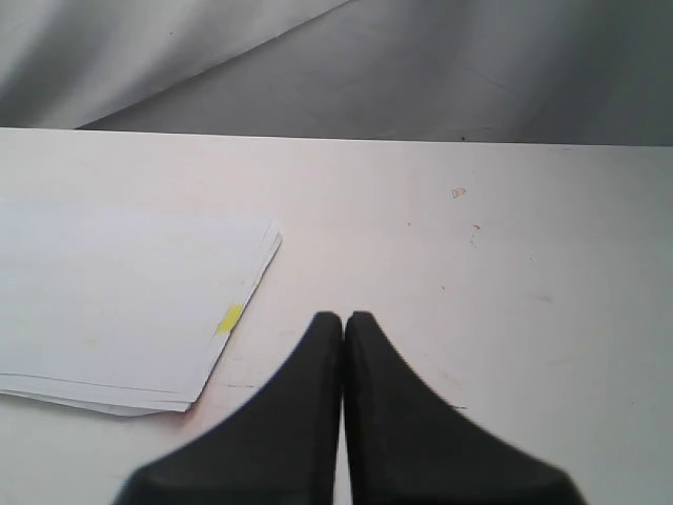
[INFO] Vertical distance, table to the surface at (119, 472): 0.0 centimetres
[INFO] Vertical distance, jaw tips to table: 17.0 centimetres
